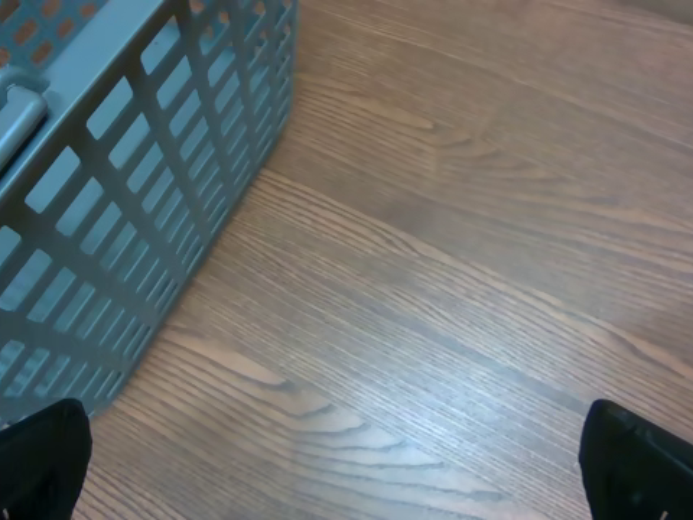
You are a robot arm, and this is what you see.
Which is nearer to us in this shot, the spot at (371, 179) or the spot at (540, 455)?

spot at (540, 455)

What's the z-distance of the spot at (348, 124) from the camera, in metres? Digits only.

0.461

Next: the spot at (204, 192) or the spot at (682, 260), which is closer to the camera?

spot at (204, 192)

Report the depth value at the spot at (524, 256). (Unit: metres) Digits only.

0.420

